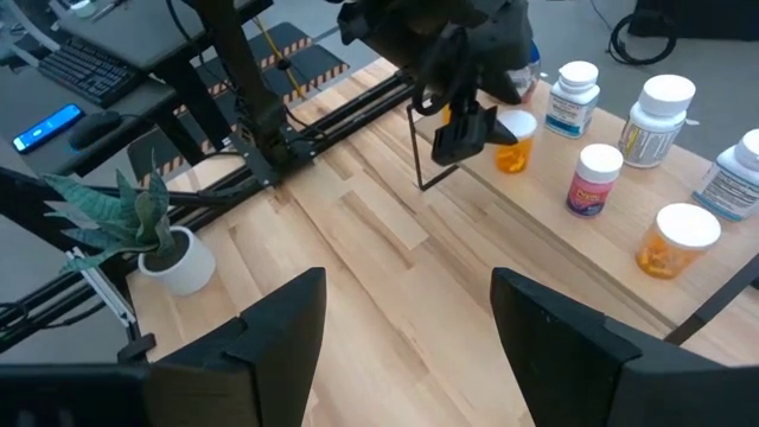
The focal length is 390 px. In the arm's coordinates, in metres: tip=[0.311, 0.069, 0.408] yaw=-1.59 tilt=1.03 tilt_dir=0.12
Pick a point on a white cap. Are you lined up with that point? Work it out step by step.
White cap: at (689, 225)
Going straight down, the gripper lands: below the picture
Offset right in the picture: about 0.213 m
Offset up in the picture: about 0.139 m
Picture right, in the arm's axes = (cos(yaw), sin(yaw)) = (cos(-1.59), sin(-1.59)) = (-0.019, -1.000)
Picture up, in the arm's axes = (-sin(yaw), cos(yaw)) = (1.000, -0.019)
Move = offset right * picture right + offset up * picture up = 0.213 * (-0.019, -1.000) + 0.139 * (1.000, -0.019) = (0.135, -0.216) m
Target = tip + move = (0.311, 0.069) + (0.135, -0.216) = (0.446, -0.147) m
Length of the move = sqrt(0.135^2 + (-0.216)^2) = 0.255 m
Lined up (within 0.02 m)? 0.255 >= 0.02, so no
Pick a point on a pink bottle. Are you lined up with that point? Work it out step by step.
Pink bottle: at (599, 164)
Going straight down, the gripper lands: below the picture
Offset right in the picture: about 0.163 m
Offset up in the picture: about 0.212 m
Picture right, in the arm's axes = (cos(yaw), sin(yaw)) = (cos(-1.59), sin(-1.59)) = (-0.019, -1.000)
Picture up, in the arm's axes = (-sin(yaw), cos(yaw)) = (1.000, -0.019)
Move = offset right * picture right + offset up * picture up = 0.163 * (-0.019, -1.000) + 0.212 * (1.000, -0.019) = (0.209, -0.167) m
Target = tip + move = (0.311, 0.069) + (0.209, -0.167) = (0.520, -0.098) m
Length of the move = sqrt(0.209^2 + (-0.167)^2) = 0.268 m
Lined up (within 0.02 m)? 0.268 >= 0.02, so no
